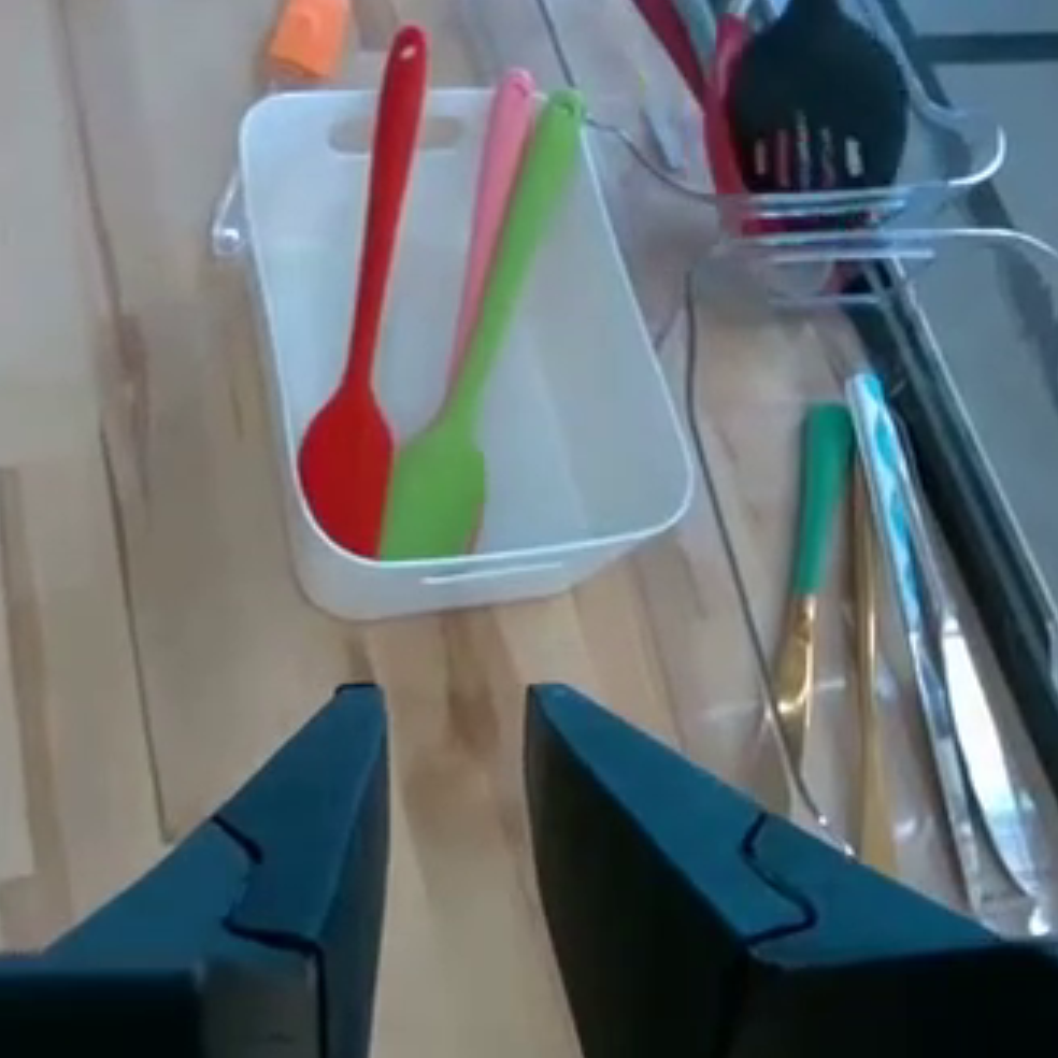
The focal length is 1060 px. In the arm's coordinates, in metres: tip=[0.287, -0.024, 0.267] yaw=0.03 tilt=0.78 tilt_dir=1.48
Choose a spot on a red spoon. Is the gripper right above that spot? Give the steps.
Red spoon: pixel (372, 311)
Spot straight below the gripper: (316, 934)
Error right in the image: about 0.014 m
Error up in the image: about 0.223 m
Image right, in the arm's axes = (cos(yaw), sin(yaw)) = (cos(0.03), sin(0.03)) = (1.000, 0.030)
Image up, in the arm's axes = (-sin(yaw), cos(yaw)) = (-0.030, 1.000)
Move = error right * image right + error up * image up = 0.014 * (1.000, 0.030) + 0.223 * (-0.030, 1.000) = (0.007, 0.223) m
Target = tip + move = (0.287, -0.024) + (0.007, 0.223) = (0.294, 0.199) m
Distance to move = sqrt(0.007^2 + 0.223^2) = 0.223 m
Lined up (within 0.02 m)? 0.223 >= 0.02, so no
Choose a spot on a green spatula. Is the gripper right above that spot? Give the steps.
Green spatula: pixel (482, 346)
Spot straight below the gripper: (316, 934)
Error right in the image: about 0.056 m
Error up in the image: about 0.212 m
Image right, in the arm's axes = (cos(yaw), sin(yaw)) = (cos(0.03), sin(0.03)) = (1.000, 0.030)
Image up, in the arm's axes = (-sin(yaw), cos(yaw)) = (-0.030, 1.000)
Move = error right * image right + error up * image up = 0.056 * (1.000, 0.030) + 0.212 * (-0.030, 1.000) = (0.050, 0.214) m
Target = tip + move = (0.287, -0.024) + (0.050, 0.214) = (0.337, 0.190) m
Distance to move = sqrt(0.050^2 + 0.214^2) = 0.220 m
Lined up (within 0.02 m)? 0.220 >= 0.02, so no
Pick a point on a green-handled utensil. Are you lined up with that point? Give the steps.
Green-handled utensil: pixel (814, 520)
Spot straight below the gripper: (316, 934)
Error right in the image: about 0.212 m
Error up in the image: about 0.171 m
Image right, in the arm's axes = (cos(yaw), sin(yaw)) = (cos(0.03), sin(0.03)) = (1.000, 0.030)
Image up, in the arm's axes = (-sin(yaw), cos(yaw)) = (-0.030, 1.000)
Move = error right * image right + error up * image up = 0.212 * (1.000, 0.030) + 0.171 * (-0.030, 1.000) = (0.207, 0.177) m
Target = tip + move = (0.287, -0.024) + (0.207, 0.177) = (0.494, 0.153) m
Distance to move = sqrt(0.207^2 + 0.177^2) = 0.272 m
Lined up (within 0.02 m)? 0.272 >= 0.02, so no
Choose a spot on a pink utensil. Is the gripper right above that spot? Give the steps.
Pink utensil: pixel (498, 169)
Spot straight below the gripper: (316, 934)
Error right in the image: about 0.060 m
Error up in the image: about 0.277 m
Image right, in the arm's axes = (cos(yaw), sin(yaw)) = (cos(0.03), sin(0.03)) = (1.000, 0.030)
Image up, in the arm's axes = (-sin(yaw), cos(yaw)) = (-0.030, 1.000)
Move = error right * image right + error up * image up = 0.060 * (1.000, 0.030) + 0.277 * (-0.030, 1.000) = (0.052, 0.279) m
Target = tip + move = (0.287, -0.024) + (0.052, 0.279) = (0.339, 0.255) m
Distance to move = sqrt(0.052^2 + 0.279^2) = 0.284 m
Lined up (within 0.02 m)? 0.284 >= 0.02, so no
